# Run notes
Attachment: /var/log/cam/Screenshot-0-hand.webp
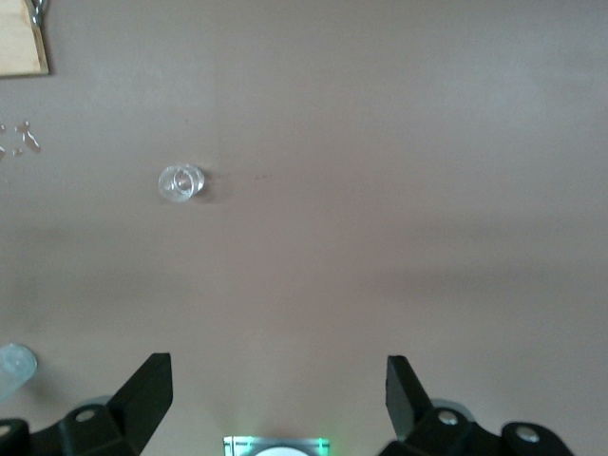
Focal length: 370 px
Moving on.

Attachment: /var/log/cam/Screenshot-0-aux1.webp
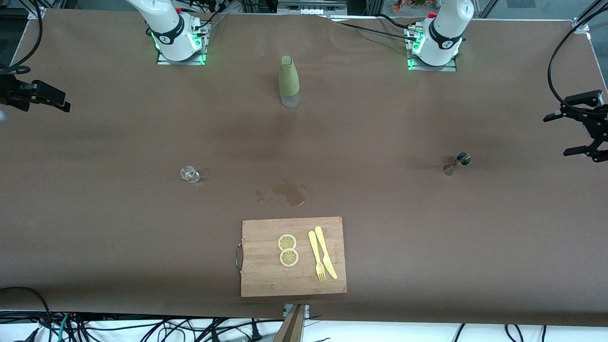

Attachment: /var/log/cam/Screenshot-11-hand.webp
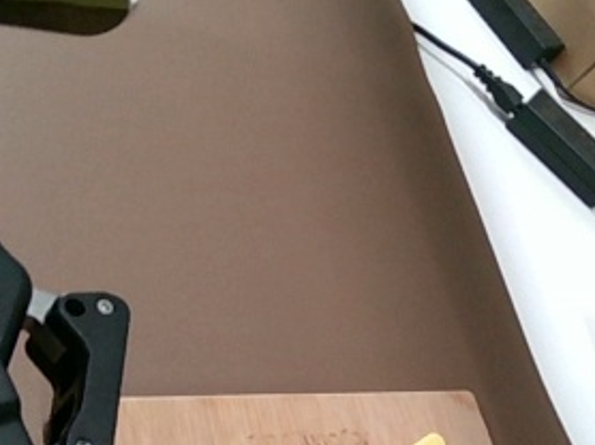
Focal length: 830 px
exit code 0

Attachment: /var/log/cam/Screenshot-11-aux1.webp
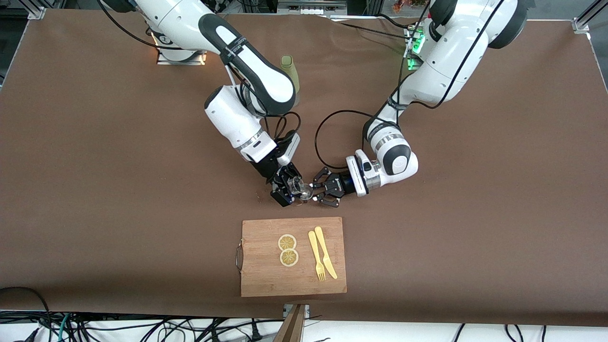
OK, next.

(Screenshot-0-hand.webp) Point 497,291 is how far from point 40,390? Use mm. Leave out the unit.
822
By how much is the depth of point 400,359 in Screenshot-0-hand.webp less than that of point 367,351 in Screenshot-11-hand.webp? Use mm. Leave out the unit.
326
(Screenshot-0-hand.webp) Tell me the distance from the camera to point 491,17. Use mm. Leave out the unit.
500
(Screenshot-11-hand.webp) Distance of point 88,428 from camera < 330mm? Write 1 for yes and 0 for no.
1
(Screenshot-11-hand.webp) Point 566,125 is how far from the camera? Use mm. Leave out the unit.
722
